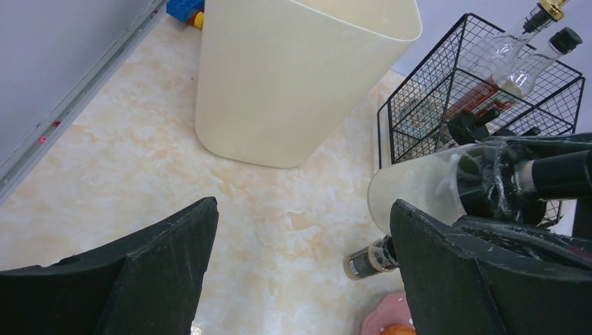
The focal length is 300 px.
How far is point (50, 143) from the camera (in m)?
0.363
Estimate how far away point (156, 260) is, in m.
0.089
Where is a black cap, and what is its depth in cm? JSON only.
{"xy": [566, 40], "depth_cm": 40.2}
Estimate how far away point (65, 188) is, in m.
0.344
